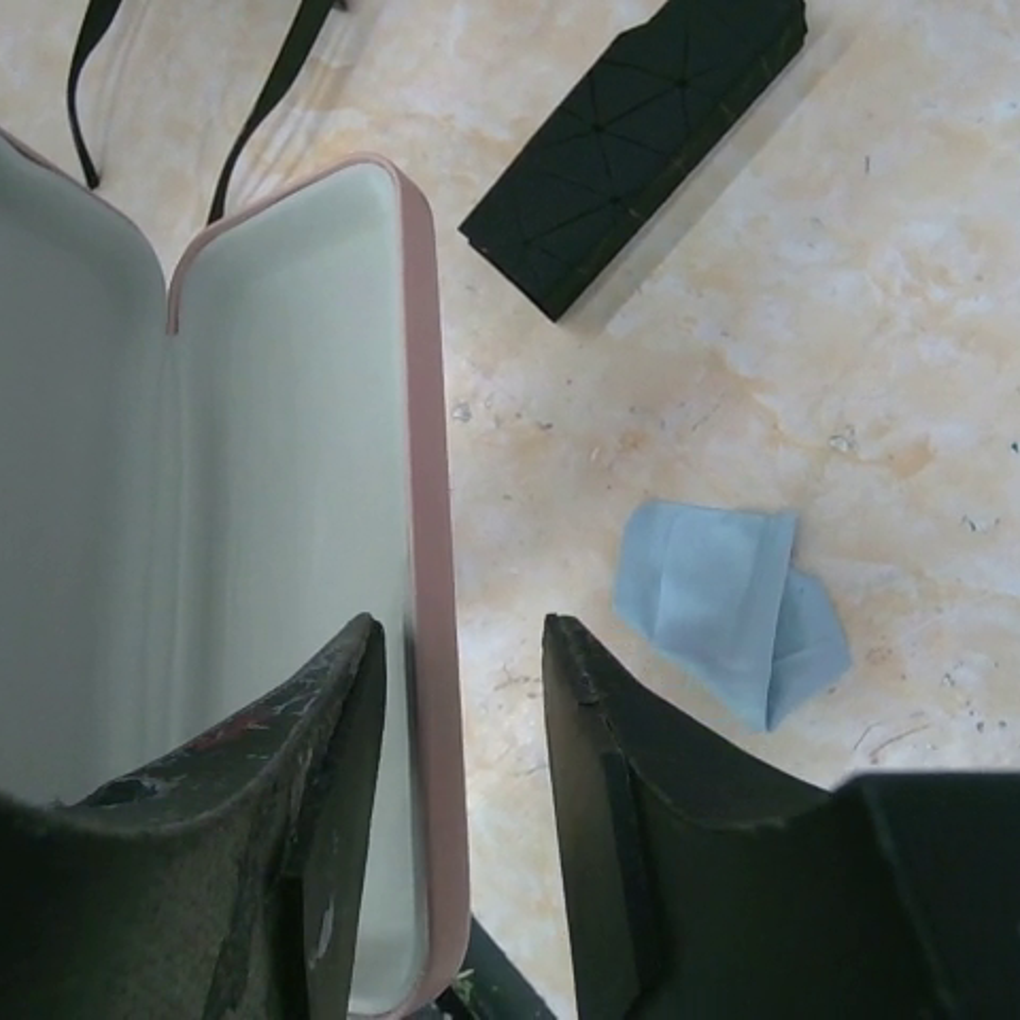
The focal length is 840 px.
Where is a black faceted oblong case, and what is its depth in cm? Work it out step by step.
Pixel: (638, 139)
Opposite edges: (583, 77), (691, 173)
Apparent size = sqrt((691 - 583)^2 + (173 - 77)^2) = 144 px
Physical size ≈ 6.2 cm
Depth = focal length * physical size / apparent size = 840 * 6.2 / 144 = 36.2 cm
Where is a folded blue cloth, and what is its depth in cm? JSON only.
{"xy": [723, 606], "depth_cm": 35.0}
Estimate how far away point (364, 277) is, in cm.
17.0
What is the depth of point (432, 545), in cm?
14.5
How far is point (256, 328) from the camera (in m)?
0.189
